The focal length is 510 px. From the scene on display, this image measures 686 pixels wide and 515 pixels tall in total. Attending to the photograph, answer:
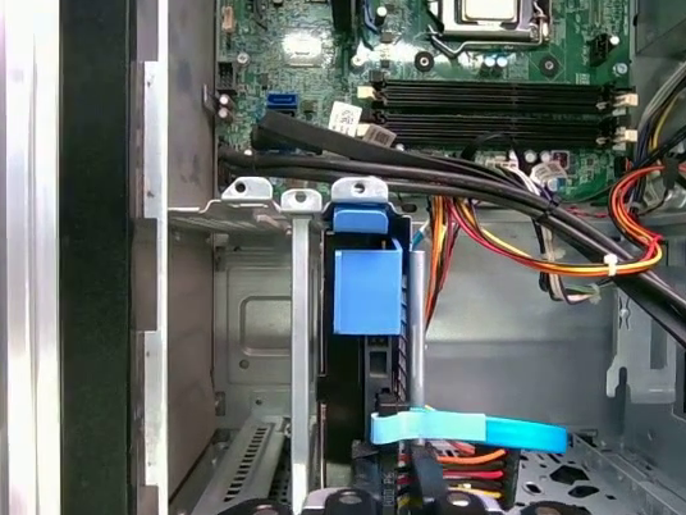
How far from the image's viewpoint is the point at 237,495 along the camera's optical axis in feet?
0.671

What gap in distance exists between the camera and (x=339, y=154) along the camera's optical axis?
9.00 inches

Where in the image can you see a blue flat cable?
(476, 433)

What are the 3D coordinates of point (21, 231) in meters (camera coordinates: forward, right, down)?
(0.310, -0.194, -0.016)

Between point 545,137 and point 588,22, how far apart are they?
7.7 centimetres

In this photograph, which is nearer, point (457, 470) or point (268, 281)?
point (457, 470)

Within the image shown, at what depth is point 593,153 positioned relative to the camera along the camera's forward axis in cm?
29.9

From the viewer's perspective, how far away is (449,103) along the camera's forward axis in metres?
0.289

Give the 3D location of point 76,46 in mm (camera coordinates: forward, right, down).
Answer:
(139, -72, -57)

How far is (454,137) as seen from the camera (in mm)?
289

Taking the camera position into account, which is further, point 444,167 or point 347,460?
point 444,167

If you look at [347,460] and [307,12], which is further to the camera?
[307,12]

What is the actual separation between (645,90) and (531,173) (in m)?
0.103

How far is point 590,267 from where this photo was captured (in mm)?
213

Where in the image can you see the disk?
[366,387]

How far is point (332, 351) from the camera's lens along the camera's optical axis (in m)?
0.160

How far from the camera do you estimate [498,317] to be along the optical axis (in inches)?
12.35

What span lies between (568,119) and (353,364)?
8.64 inches

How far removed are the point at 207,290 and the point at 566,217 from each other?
0.644 feet
